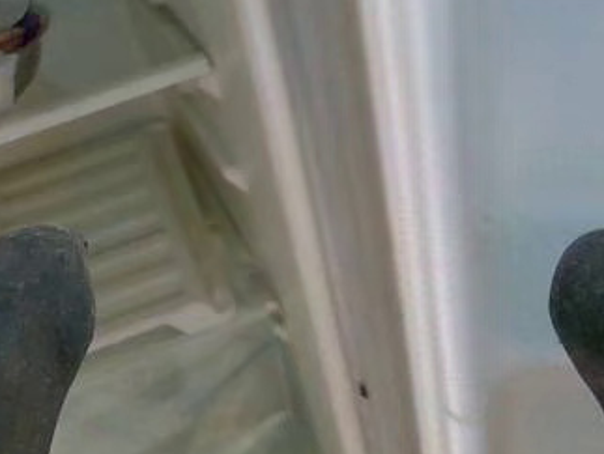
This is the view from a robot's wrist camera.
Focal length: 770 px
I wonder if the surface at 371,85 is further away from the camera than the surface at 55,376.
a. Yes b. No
a. Yes
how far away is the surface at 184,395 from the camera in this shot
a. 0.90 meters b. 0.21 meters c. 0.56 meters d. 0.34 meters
c. 0.56 meters
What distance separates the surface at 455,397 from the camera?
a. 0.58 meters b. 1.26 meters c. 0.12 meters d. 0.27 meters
d. 0.27 meters
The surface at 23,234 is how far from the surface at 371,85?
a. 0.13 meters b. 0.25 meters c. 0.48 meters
a. 0.13 meters
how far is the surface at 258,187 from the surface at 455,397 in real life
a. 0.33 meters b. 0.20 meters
b. 0.20 meters
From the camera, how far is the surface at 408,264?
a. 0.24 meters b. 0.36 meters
a. 0.24 meters
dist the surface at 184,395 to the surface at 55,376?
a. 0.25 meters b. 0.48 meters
b. 0.48 meters
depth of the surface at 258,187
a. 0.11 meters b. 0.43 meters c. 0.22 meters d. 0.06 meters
b. 0.43 meters
